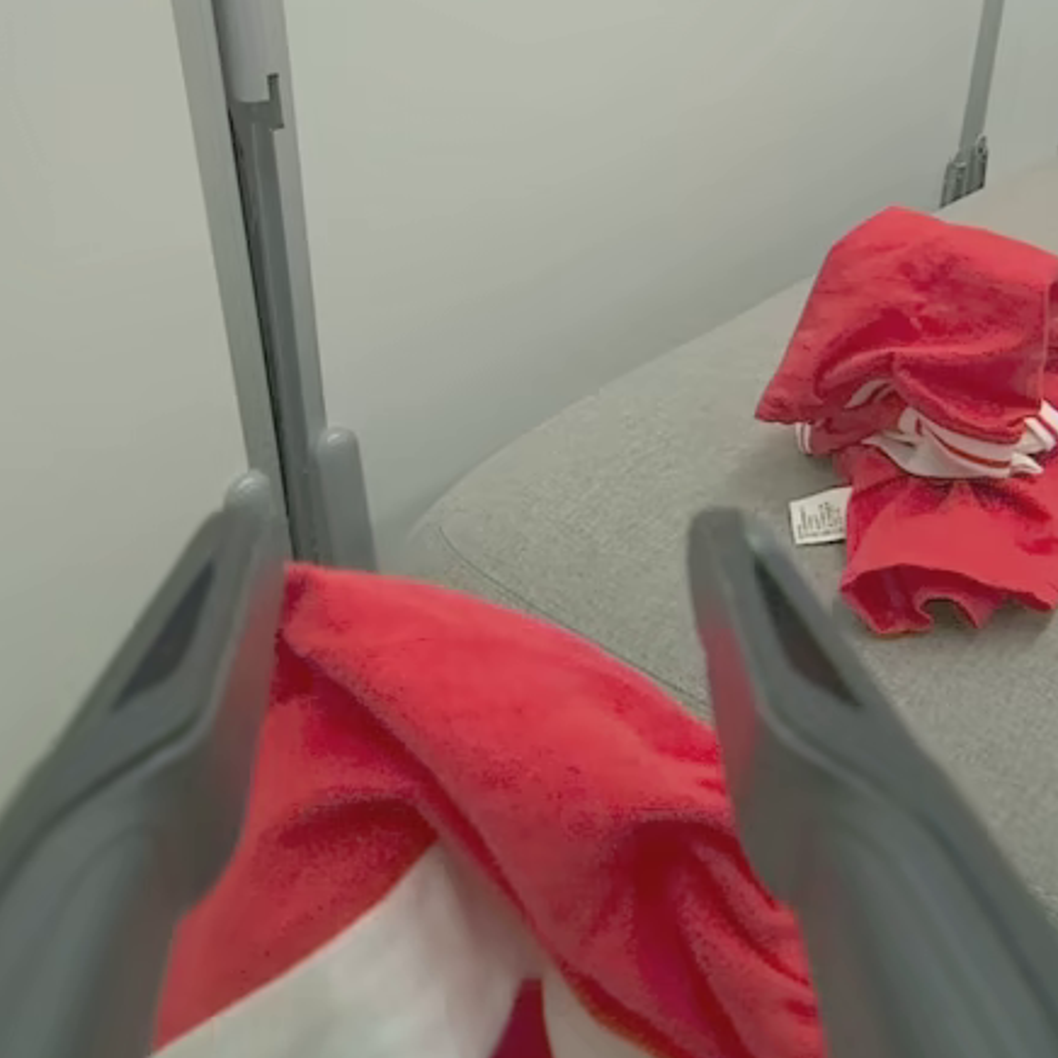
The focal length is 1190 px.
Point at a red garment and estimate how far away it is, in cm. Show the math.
Location: (947, 343)
Opposite edges: (906, 629), (943, 221)
Span in pixels = √((943 − 906)² + (629 − 221)²) = 410 px
Physical span ≈ 16.9 cm
Distance = focal length × physical span / span in pixels = 1190 × 16.9 / 410 = 49.1 cm
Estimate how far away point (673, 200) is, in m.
1.092
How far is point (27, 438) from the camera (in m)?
0.683
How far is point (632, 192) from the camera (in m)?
1.043
